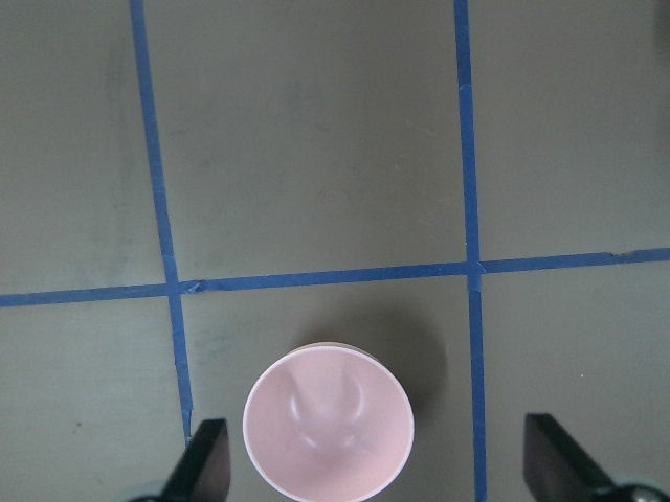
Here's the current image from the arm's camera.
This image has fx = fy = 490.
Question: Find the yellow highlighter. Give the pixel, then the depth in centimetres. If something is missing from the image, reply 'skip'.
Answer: skip

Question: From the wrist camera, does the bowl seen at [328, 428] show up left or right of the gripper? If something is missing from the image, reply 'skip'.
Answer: left

